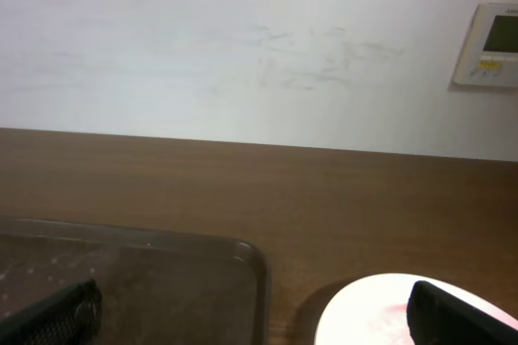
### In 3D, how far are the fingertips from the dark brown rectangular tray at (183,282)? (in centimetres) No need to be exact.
24 cm from the fingertips.

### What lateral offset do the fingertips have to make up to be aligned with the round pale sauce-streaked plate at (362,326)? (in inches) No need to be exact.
Best guess: 4 in to the right.

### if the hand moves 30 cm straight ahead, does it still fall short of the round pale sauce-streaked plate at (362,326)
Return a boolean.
false

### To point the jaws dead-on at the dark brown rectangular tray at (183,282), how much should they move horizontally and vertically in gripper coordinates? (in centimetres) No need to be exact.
Move the gripper 7 cm to the left and 15 cm down.

